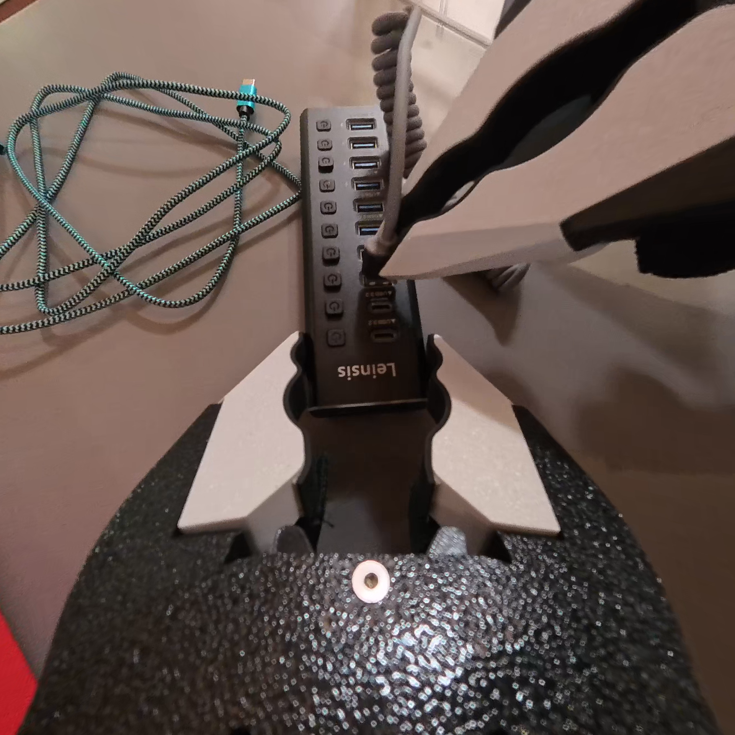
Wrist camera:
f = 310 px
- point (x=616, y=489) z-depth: 5.3 in
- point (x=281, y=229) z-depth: 6.9 in
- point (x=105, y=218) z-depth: 6.9 in
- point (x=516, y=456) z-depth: 3.0 in
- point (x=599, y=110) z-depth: 2.6 in
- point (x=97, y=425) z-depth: 5.6 in
